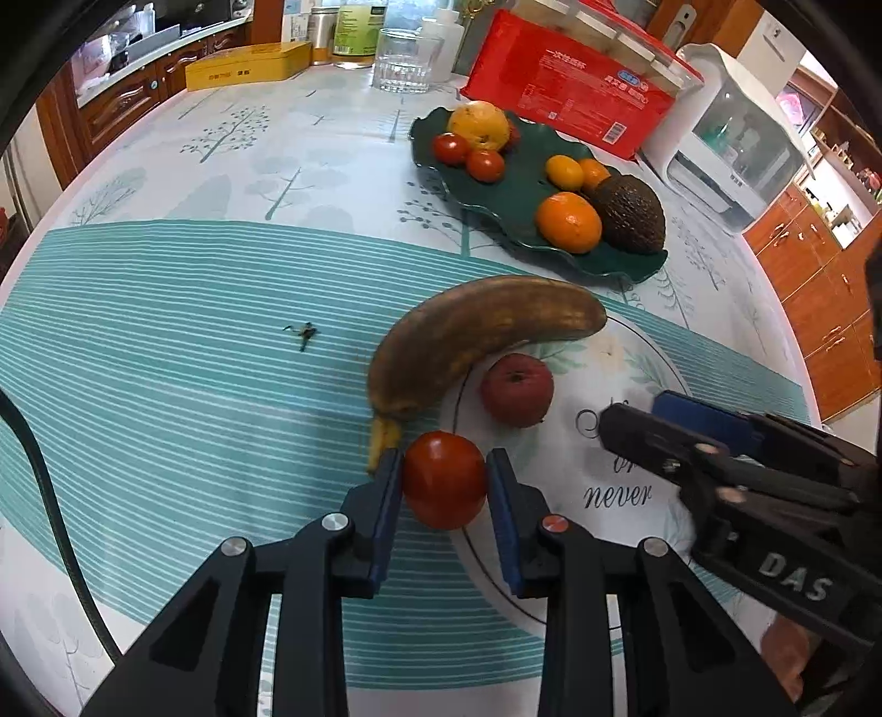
In this photo, of the avocado and the red tomato, the more distant one is the avocado.
From the lens, the brown overripe banana is about 5.5 in away.
Of the small red apple and the red package, the more remote from the camera is the red package.
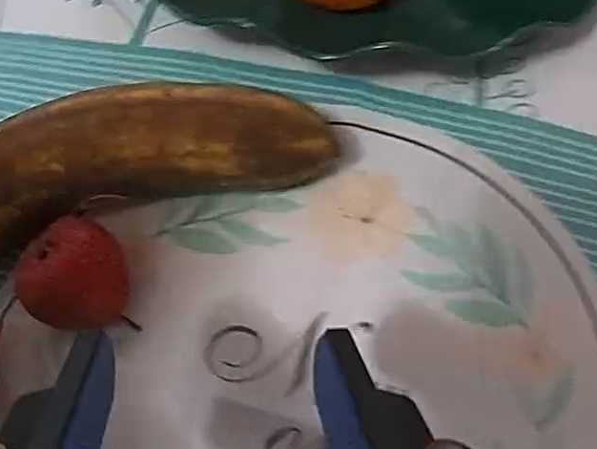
From the lens, the apple is about 6.0 in away.
